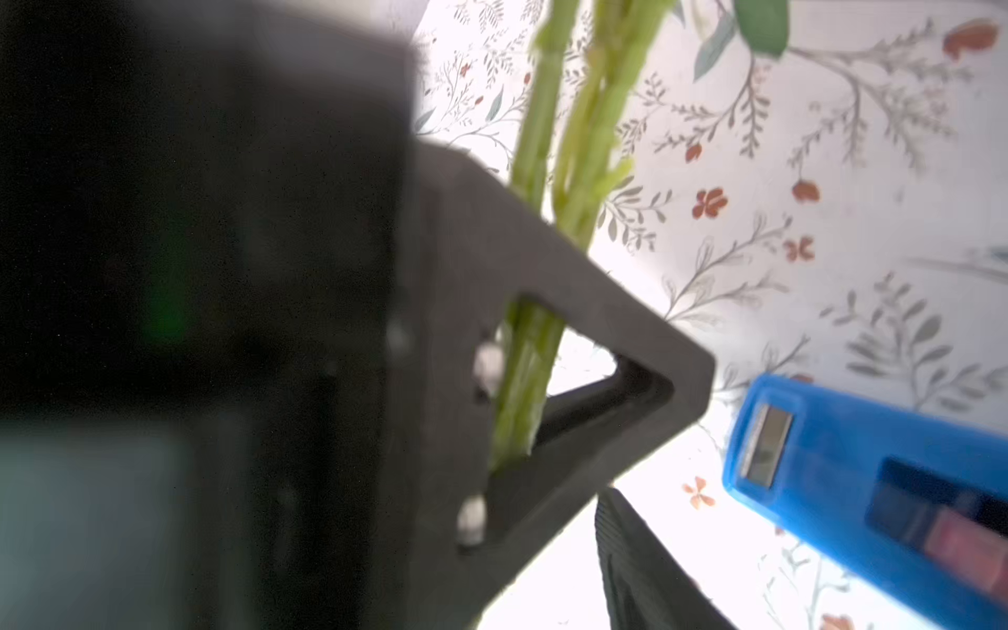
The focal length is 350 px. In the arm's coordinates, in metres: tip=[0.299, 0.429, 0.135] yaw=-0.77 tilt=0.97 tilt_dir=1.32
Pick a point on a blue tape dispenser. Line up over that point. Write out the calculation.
Blue tape dispenser: pixel (872, 479)
Spot straight below the gripper: (630, 477)
Gap right in the picture ≈ 0.087 m
Gap up in the picture ≈ 0.006 m
Picture right, in the arm's axes = (cos(yaw), sin(yaw)) = (cos(-0.77), sin(-0.77)) = (0.718, -0.696)
Picture up, in the arm's axes = (-sin(yaw), cos(yaw)) = (0.696, 0.718)
Move = gap right × picture right + gap up × picture up = 0.087 × (0.718, -0.696) + 0.006 × (0.696, 0.718) = (0.067, -0.056) m
Goal = tip + move = (0.299, 0.429) + (0.067, -0.056) = (0.366, 0.373) m
Length of the move = √(0.067² + (-0.056)²) = 0.087 m
Lined up before moving (within 0.02 m)? 0.087 ≥ 0.02, so no
